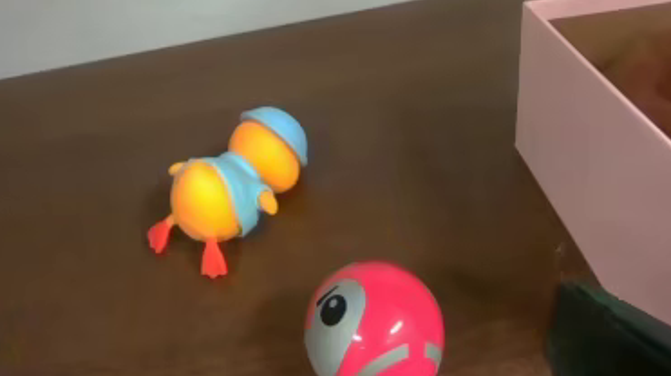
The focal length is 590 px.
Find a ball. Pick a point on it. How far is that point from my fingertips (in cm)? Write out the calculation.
Where the fingertips would meet: pixel (268, 314), depth: about 9.5 cm
Ball: pixel (373, 329), depth: about 22.5 cm
Forward = object depth - fingertip depth = 22.5 - 9.5 = 13.0 cm
Right of the fingertips: about 3.9 cm
Down from the fingertips: about 5.2 cm
Total distance = sqrt(forward^2 + right^2 + down^2) = sqrt(13.0^2 + 3.9^2 + 5.2^2) = 14.5 cm
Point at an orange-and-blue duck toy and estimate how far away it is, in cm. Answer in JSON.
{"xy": [225, 187], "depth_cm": 33.5}
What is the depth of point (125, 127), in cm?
50.3
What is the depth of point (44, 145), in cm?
49.9
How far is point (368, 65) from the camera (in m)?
0.521
